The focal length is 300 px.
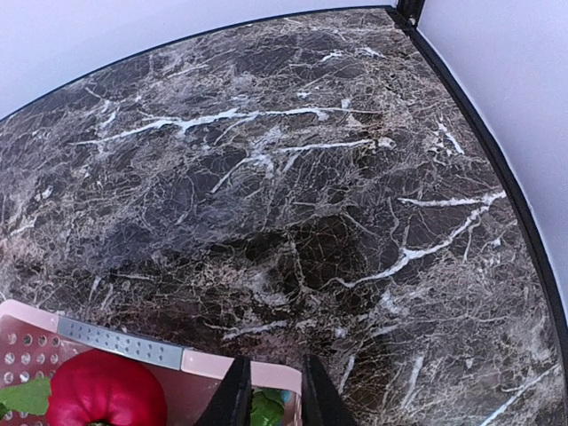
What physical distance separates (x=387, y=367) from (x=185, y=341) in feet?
0.49

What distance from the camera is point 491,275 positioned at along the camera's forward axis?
208 millimetres

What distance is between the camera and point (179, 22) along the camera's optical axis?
330 mm

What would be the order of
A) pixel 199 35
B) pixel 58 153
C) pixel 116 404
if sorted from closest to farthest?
1. pixel 116 404
2. pixel 58 153
3. pixel 199 35

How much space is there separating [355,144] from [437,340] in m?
0.18

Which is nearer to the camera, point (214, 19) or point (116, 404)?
point (116, 404)

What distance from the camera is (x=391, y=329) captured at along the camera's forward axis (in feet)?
0.66

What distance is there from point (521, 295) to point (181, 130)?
0.35 meters

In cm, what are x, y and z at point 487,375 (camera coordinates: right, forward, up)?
(17.0, 17.9, -13.0)

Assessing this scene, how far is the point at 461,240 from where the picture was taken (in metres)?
0.22

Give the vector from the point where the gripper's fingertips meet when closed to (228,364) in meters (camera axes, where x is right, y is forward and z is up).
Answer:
(-0.022, 0.032, -0.016)

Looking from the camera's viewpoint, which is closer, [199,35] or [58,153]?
[58,153]

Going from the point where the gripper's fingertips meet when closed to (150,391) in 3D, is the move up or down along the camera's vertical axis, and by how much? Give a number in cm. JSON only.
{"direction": "down", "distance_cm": 5.3}

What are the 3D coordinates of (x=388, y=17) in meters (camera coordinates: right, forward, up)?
(0.151, 0.330, 0.263)

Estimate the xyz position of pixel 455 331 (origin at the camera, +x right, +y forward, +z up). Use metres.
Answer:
(0.140, 0.196, -0.091)

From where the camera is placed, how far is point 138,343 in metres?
0.13

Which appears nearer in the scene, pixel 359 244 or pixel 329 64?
pixel 359 244

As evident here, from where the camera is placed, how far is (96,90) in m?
0.31

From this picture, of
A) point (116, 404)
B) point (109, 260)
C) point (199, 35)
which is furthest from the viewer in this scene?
point (199, 35)

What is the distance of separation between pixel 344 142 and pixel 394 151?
46 millimetres

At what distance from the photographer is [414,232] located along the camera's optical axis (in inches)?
8.93

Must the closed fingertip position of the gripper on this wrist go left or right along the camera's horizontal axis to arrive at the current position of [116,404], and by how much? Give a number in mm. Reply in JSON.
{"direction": "left", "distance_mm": 88}

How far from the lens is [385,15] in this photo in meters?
0.33

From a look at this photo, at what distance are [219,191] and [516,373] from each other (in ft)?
0.99

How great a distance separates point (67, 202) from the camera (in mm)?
256

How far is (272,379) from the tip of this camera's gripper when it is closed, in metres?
0.04

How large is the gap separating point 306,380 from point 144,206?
21.9 centimetres
